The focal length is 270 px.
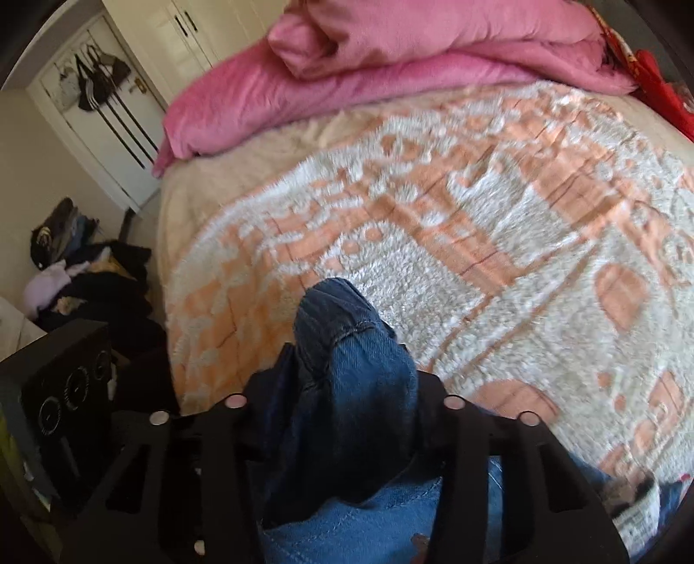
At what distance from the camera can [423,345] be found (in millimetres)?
142

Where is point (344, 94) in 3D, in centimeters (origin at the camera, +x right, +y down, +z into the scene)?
(0.0, -29.6, 33.8)

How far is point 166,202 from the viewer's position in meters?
0.387

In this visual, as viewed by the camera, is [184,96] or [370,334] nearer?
[370,334]

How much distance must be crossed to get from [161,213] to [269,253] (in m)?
0.342

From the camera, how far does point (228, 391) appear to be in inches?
6.70

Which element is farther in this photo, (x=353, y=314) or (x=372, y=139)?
(x=372, y=139)

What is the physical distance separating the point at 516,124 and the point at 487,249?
0.182m

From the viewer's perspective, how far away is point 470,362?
12.9 centimetres

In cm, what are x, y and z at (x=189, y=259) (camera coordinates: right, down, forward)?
(-17.1, -2.8, 25.8)

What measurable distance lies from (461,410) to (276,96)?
44.6 cm

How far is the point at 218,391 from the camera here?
174mm

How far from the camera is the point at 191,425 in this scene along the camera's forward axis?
6.6 cm

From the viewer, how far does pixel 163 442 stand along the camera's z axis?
2.08 inches

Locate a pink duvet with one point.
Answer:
(391, 57)

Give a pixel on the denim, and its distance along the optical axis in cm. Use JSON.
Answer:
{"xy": [347, 360], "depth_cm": 9.1}

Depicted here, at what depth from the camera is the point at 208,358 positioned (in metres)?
0.192

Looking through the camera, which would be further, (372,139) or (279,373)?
(372,139)

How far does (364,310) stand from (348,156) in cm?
21.8
